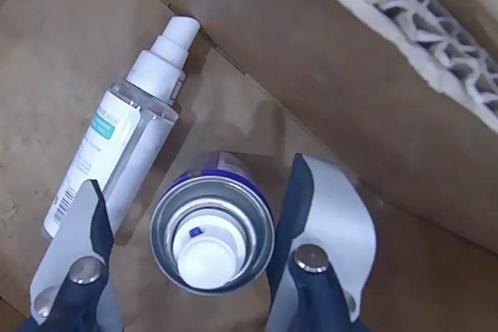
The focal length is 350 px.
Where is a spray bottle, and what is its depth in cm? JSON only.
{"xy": [135, 116], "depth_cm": 17.4}
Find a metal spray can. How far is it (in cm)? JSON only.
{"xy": [212, 227], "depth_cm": 10.7}
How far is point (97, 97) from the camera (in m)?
0.212
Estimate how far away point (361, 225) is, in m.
0.089
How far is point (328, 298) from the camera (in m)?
0.076
